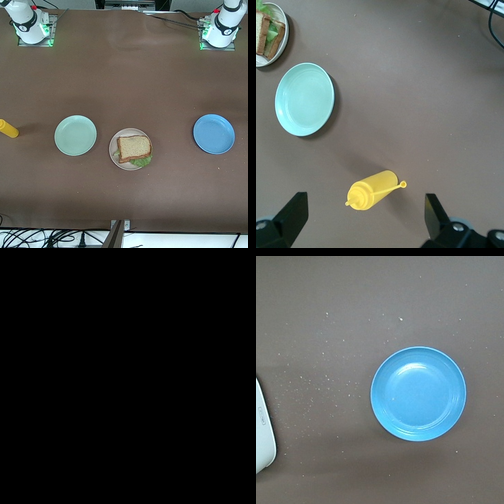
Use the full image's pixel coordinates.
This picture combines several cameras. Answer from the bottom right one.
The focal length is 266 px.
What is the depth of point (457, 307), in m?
0.547
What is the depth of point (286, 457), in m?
0.601
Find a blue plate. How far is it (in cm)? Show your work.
Position in the image: (418, 394)
Opposite edges: (370, 394), (466, 394)
Apparent size = 466 - 370 = 96 px
Physical size: about 19.8 cm
Depth = focal length * physical size / apparent size = 266 * 19.8 / 96 = 54.9 cm
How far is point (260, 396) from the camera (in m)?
0.555
